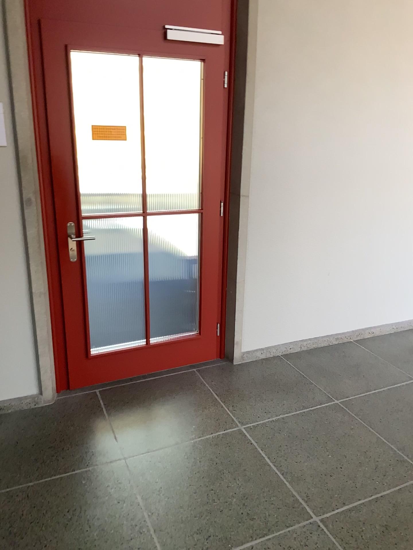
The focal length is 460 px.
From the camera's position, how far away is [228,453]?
7.77 feet

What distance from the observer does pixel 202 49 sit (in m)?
2.66

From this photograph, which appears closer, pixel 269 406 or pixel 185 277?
pixel 269 406

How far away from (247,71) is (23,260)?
1695mm

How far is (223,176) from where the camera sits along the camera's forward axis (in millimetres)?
2920

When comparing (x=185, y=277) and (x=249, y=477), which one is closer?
(x=249, y=477)

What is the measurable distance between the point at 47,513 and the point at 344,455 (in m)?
1.46

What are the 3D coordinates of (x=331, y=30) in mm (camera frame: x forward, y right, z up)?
(2898, 794, 1512)

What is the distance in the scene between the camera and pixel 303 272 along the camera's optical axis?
3.36 meters

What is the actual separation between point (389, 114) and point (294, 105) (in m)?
0.81

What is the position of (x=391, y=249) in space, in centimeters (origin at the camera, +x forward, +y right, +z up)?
(364, 147, 16)

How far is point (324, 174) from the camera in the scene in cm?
319

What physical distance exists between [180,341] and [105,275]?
0.74 metres

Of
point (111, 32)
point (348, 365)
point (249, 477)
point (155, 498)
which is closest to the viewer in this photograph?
point (155, 498)

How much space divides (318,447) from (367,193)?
1.88 m

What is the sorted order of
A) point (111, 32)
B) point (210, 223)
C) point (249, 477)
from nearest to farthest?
point (249, 477) → point (111, 32) → point (210, 223)

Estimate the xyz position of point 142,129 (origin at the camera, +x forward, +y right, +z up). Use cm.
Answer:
(262, -36, 80)

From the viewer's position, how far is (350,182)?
130 inches

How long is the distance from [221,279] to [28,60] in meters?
1.72

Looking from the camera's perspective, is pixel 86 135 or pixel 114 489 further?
pixel 86 135

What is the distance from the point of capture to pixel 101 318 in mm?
2887

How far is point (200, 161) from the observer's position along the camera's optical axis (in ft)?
9.34

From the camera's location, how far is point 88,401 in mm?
2779
